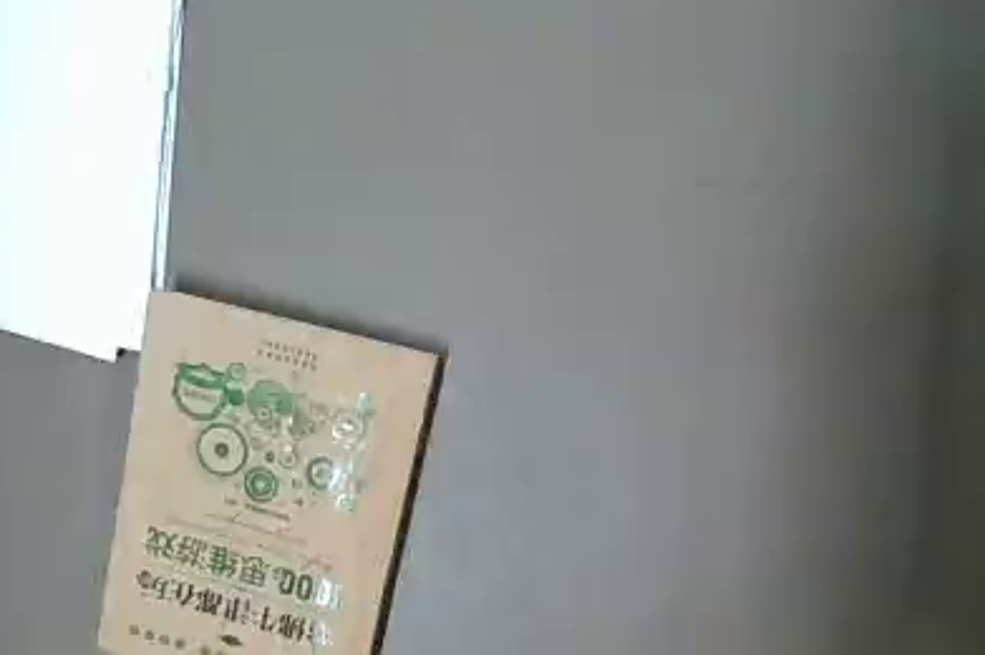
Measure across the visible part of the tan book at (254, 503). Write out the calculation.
True size ~ 17.2 cm
Edge pixels: (124, 476), (398, 534)
Apparent size = sqrt((398 - 124)**2 + (534 - 476)**2) = 280 px
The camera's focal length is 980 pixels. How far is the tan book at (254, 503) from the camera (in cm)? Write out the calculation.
Depth = focal length * true size / apparent size = 980 * 17.2 / 280 = 60.2 cm
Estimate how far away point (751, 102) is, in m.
0.529
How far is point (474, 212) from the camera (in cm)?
55.4
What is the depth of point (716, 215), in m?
0.542
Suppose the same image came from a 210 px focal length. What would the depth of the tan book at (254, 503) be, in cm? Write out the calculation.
Depth = focal length * true size / apparent size = 210 * 17.2 / 280 = 12.9 cm
